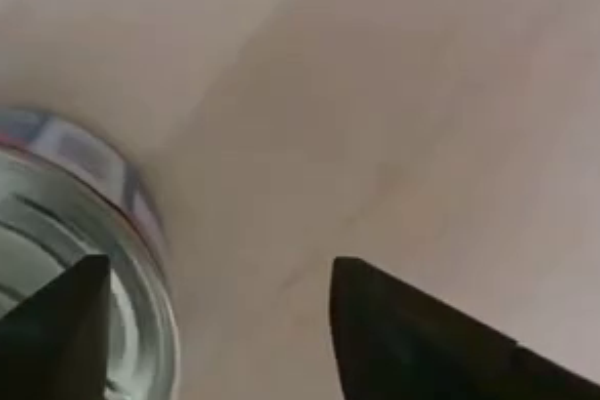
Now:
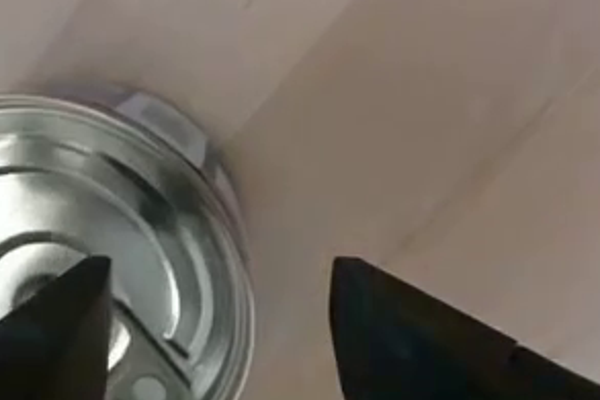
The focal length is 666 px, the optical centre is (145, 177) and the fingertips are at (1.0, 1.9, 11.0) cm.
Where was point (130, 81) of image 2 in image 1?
[42, 105]
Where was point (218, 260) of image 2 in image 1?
[144, 299]
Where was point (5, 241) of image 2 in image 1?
out of view
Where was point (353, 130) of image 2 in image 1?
[269, 145]
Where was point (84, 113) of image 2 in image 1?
[1, 156]
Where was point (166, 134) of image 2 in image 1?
[84, 170]
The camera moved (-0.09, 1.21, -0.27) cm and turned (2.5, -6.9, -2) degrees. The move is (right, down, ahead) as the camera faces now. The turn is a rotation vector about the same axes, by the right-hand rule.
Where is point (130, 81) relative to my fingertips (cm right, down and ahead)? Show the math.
Same point in image 1: (42, 105)
Lens distortion: small
Without the rotation = (42, 105) rotated by (-2.5, 6.9, 2) degrees = (125, 133)
Parallax in y = 133 − 81 = 52 px
Pixels from centre = 133 − 177 = -44 px
Depth = (focal length × move down − pixels from centre × move ahead) ÷ parallax = (666 × 1.21 − (-44) × (-0.27)) ÷ 52 = (805.86 − 11.88) ÷ 52 = 793.98 ÷ 52 = 15.3 cm
Right of the camera = (x − centre x) × depth ÷ focal length = (130 − 145) × 15.3 ÷ 666 = -0.3 cm
Down from the camera = (y − centre y) × depth ÷ focal length = (81 − 177) × 15.3 ÷ 666 = -2.2 cm
Offset = (right, down, depth) − fingertips = (-0.3, -2.2, 15.3) − (1.0, 1.9, 11.0) = (-1.3, -4.1, 4.3) cm
If I closed now, would that point be between the fingertips? no
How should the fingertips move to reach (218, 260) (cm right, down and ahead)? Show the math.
Same point in image 1: (144, 299)
Lens distortion: small
Without the rotation = (144, 299) rotated by (-2.5, 6.9, 2) degrees = (220, 332)
Parallax in y = 332 − 260 = 72 px
Pixels from centre = 332 − 177 = 155 px
Depth = (focal length × move down − pixels from centre × move ahead) ÷ parallax = (666 × 1.21 − 155 × (-0.27)) ÷ 72 = (805.86 − (-41.85)) ÷ 72 = 847.71 ÷ 72 = 11.8 cm
Right of the camera = (x − centre x) × depth ÷ focal length = (218 − 145) × 11.8 ÷ 666 = 1.3 cm
Down from the camera = (y − centre y) × depth ÷ focal length = (260 − 177) × 11.8 ÷ 666 = 1.5 cm
Offset = (right, down, depth) − fingertips = (1.3, 1.5, 11.8) − (1.0, 1.9, 11.0) = (0.3, -0.4, 0.8) cm
If I closed now, would that point be between the fingertips? maybe
